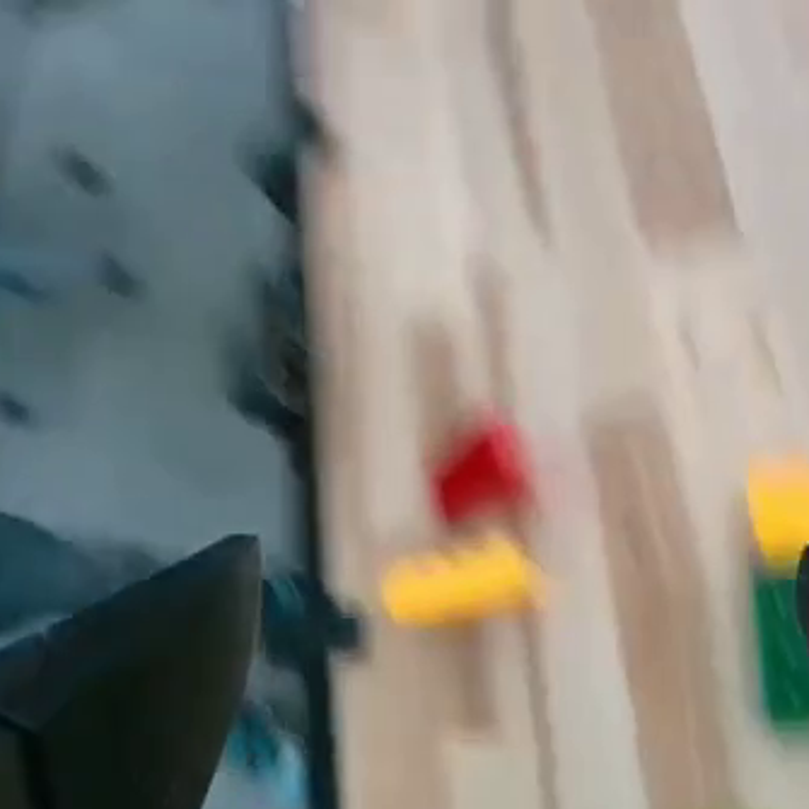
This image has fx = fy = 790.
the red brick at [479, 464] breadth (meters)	0.047
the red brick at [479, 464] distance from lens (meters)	0.374
